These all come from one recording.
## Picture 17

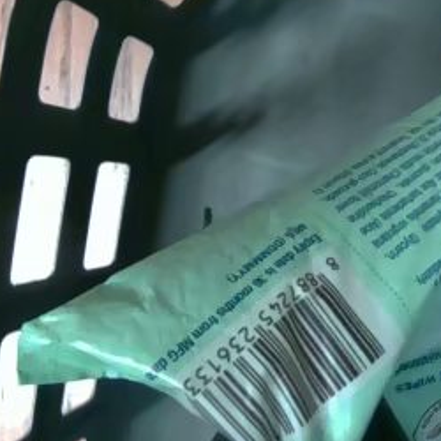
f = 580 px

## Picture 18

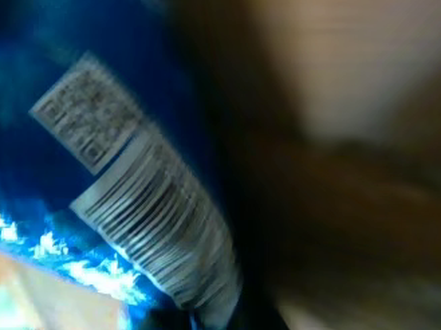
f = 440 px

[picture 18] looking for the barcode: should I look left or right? Left
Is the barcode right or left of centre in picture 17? Right
